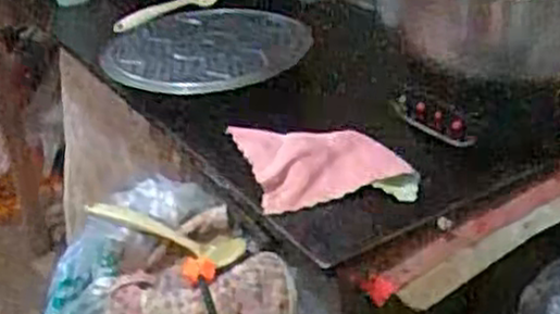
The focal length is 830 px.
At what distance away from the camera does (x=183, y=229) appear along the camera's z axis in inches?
39.56

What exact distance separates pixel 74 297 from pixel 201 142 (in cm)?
26.8

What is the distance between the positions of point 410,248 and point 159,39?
21.66 inches

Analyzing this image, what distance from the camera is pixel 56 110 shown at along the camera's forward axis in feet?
6.371

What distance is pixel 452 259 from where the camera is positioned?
0.892m

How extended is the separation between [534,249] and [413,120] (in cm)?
21.2

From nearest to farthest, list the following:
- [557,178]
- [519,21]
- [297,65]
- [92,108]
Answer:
[519,21], [557,178], [297,65], [92,108]

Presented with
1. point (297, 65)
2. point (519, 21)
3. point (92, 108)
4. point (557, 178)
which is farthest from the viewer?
point (92, 108)

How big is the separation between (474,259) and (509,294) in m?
0.173

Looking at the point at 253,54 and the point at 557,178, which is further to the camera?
the point at 253,54

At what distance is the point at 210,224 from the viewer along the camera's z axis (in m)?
1.008

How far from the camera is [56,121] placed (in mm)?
1951

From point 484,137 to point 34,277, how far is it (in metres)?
1.390

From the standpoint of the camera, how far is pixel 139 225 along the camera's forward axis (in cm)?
98.9

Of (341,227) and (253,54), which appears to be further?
(253,54)

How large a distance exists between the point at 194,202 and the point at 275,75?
20.6 cm

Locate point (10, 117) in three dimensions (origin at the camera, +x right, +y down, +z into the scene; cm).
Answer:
(-66.5, -9.7, 200.5)

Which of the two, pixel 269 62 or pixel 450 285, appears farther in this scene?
pixel 269 62

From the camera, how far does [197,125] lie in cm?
109.1

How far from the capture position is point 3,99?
6.570 ft

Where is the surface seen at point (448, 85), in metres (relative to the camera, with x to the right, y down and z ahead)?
(0.196, -0.084, 0.979)

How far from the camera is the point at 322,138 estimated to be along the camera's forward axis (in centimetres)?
96.6

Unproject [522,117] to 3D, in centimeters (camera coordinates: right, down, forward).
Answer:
(27.5, -4.4, 95.7)
